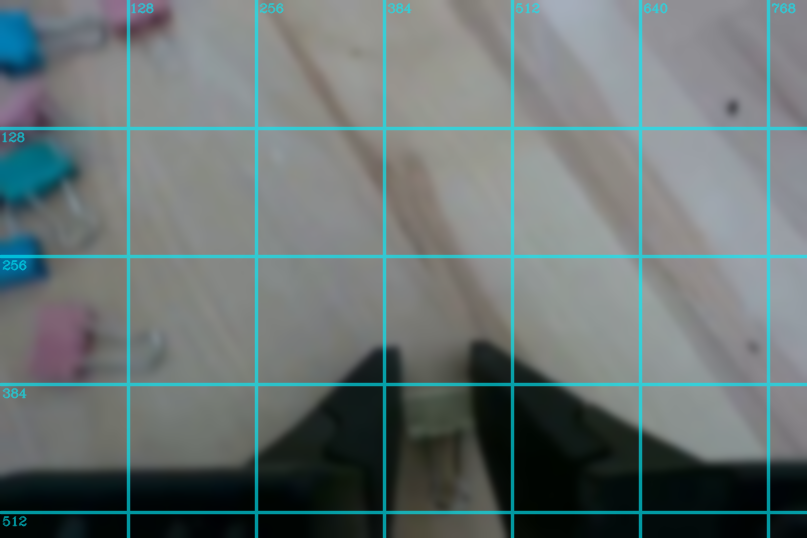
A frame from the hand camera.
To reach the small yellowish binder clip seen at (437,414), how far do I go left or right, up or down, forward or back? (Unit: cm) Right by 0 cm, down by 1 cm, back by 1 cm.
